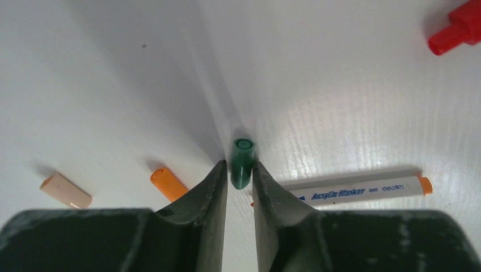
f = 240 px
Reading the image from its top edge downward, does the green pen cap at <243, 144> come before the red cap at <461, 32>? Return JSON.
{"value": "no"}

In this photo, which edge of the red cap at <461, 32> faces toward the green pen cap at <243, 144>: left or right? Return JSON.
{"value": "left"}

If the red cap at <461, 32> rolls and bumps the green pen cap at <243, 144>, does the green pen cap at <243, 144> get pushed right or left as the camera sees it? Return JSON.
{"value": "left"}

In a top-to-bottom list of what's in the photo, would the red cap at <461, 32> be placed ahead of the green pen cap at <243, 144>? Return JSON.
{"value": "yes"}

